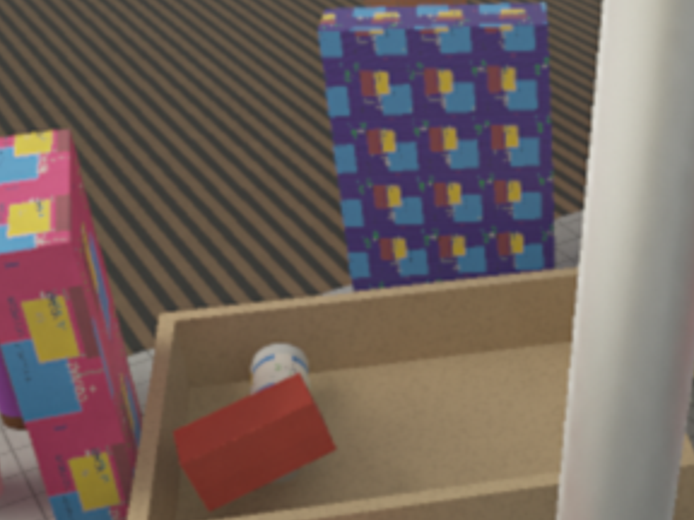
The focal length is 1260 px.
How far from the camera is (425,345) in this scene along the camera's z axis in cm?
116.5

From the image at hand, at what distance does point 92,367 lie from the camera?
2.979ft

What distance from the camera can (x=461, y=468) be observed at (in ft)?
3.373

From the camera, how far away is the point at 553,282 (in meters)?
1.138

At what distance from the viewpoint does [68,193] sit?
3.034ft

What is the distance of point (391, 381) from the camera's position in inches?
45.21

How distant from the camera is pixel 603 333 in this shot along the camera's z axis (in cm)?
59.1

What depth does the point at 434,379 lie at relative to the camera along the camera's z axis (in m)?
1.143
